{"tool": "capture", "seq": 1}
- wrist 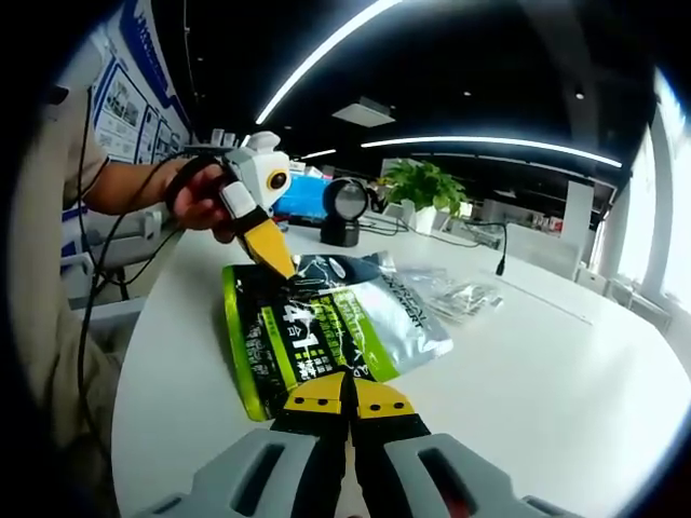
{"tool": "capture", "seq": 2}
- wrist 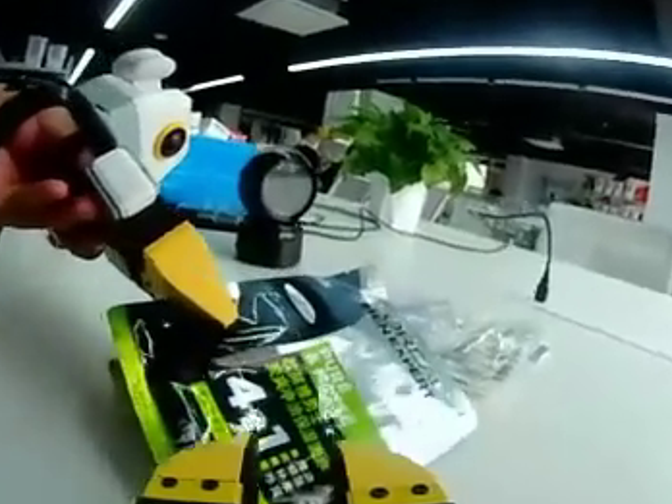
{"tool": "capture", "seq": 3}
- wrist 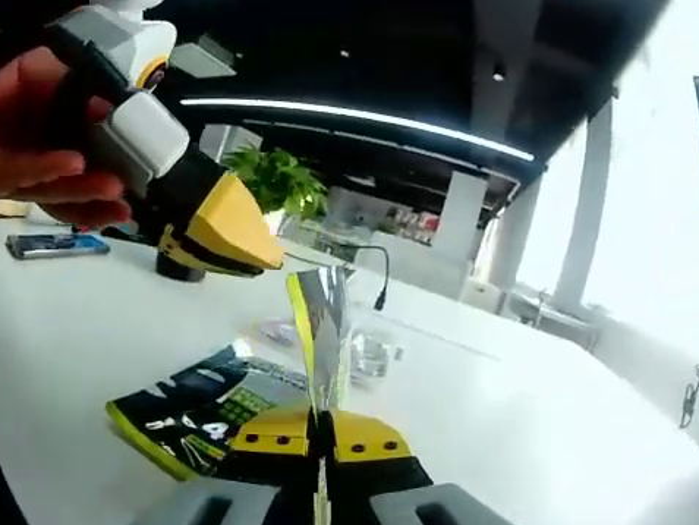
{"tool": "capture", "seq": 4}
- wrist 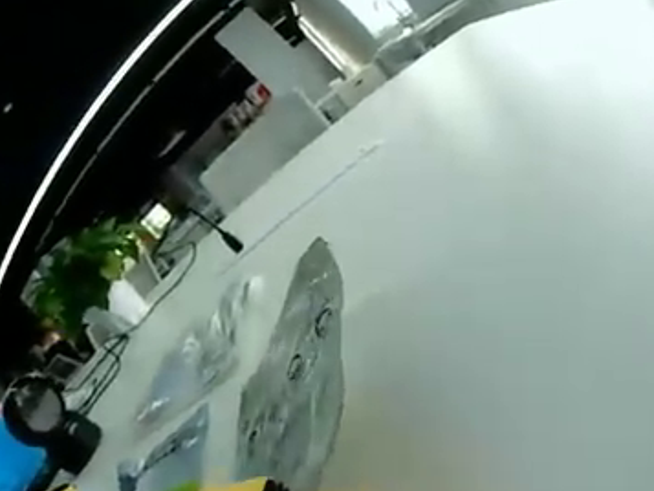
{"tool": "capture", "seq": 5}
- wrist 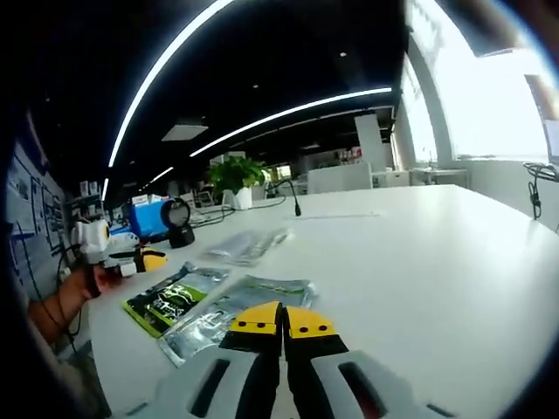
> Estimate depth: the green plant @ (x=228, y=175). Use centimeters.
The distance from the camera to the green plant @ (x=228, y=175) is 94 centimetres.
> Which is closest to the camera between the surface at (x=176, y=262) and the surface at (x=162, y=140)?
Of the two, the surface at (x=176, y=262) and the surface at (x=162, y=140), the one nearest the camera is the surface at (x=176, y=262).
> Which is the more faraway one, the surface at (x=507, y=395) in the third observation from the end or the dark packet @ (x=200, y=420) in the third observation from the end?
Of the surface at (x=507, y=395) in the third observation from the end and the dark packet @ (x=200, y=420) in the third observation from the end, the one sitting further away is the surface at (x=507, y=395) in the third observation from the end.
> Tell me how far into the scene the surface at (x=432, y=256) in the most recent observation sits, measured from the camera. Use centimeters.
The distance from the camera to the surface at (x=432, y=256) in the most recent observation is 19 centimetres.
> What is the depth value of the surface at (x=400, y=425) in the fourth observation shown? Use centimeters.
The distance between the lens and the surface at (x=400, y=425) in the fourth observation shown is 13 centimetres.
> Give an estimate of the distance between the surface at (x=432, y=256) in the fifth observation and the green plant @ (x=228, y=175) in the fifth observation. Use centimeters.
The green plant @ (x=228, y=175) in the fifth observation lies at a distance from the surface at (x=432, y=256) in the fifth observation of about 95 centimetres.
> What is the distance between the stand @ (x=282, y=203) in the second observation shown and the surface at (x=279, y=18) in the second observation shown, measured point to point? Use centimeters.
Between the stand @ (x=282, y=203) in the second observation shown and the surface at (x=279, y=18) in the second observation shown, the distance is 436 centimetres.
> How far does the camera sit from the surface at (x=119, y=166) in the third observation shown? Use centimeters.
Relative to the camera, the surface at (x=119, y=166) in the third observation shown sits at a depth of 9 centimetres.
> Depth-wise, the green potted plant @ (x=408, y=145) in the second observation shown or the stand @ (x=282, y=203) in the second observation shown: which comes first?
Of the green potted plant @ (x=408, y=145) in the second observation shown and the stand @ (x=282, y=203) in the second observation shown, the one in front from the camera's view is the stand.
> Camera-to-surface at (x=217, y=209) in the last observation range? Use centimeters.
Along the camera's viewing axis, the surface at (x=217, y=209) in the last observation is 118 centimetres out.
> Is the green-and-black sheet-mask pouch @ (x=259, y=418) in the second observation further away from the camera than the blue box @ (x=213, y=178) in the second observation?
No
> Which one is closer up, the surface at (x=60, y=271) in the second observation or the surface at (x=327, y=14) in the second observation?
In the comparison between the surface at (x=60, y=271) in the second observation and the surface at (x=327, y=14) in the second observation, the closer to the camera is the surface at (x=60, y=271) in the second observation.
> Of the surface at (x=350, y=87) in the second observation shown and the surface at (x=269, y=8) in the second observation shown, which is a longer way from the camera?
Of the surface at (x=350, y=87) in the second observation shown and the surface at (x=269, y=8) in the second observation shown, the one farther from the camera is the surface at (x=350, y=87) in the second observation shown.
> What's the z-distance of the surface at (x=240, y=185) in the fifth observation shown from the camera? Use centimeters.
The estimated depth of the surface at (x=240, y=185) in the fifth observation shown from the camera is 96 centimetres.
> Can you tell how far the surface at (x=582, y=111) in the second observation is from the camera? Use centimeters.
From the lens, the surface at (x=582, y=111) in the second observation is about 448 centimetres away.
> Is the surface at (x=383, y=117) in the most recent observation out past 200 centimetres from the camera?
Yes
